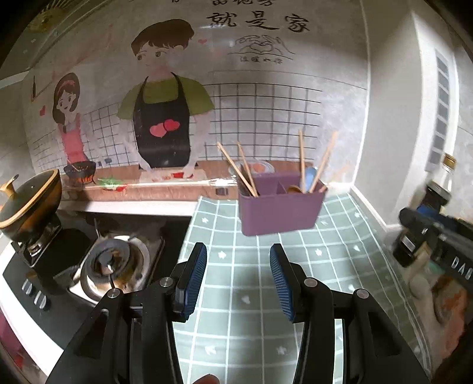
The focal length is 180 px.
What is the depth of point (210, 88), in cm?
35.8
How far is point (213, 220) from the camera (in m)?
0.434
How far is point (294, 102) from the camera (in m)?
0.368
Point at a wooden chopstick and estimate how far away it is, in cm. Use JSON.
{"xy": [325, 156], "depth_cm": 38.0}
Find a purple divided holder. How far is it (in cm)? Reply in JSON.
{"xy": [276, 211], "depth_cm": 36.0}
